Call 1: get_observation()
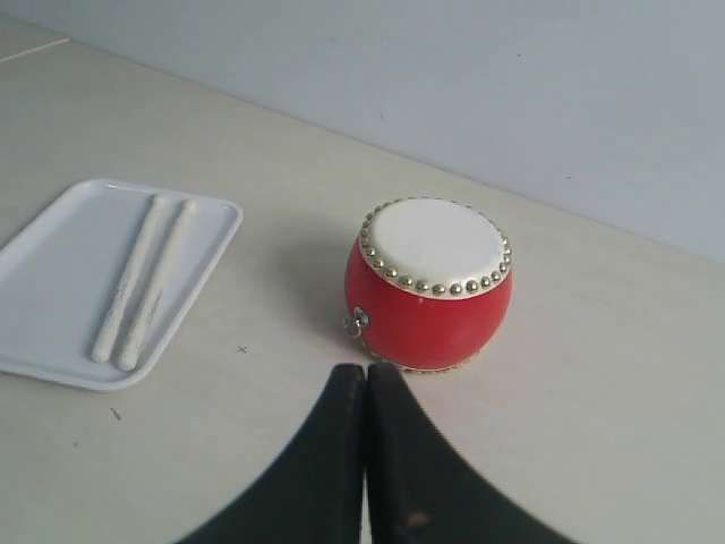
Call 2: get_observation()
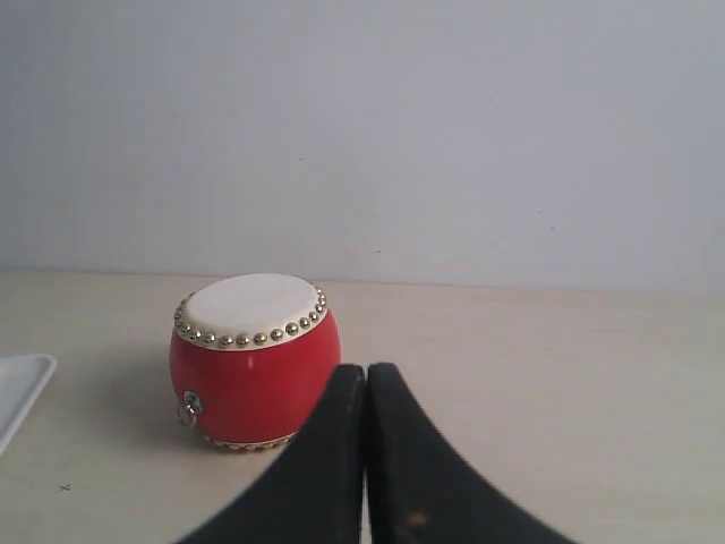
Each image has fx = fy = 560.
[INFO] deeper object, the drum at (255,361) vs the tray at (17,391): tray
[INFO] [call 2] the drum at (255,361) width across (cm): 13.1
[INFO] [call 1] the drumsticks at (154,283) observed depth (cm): 51.1
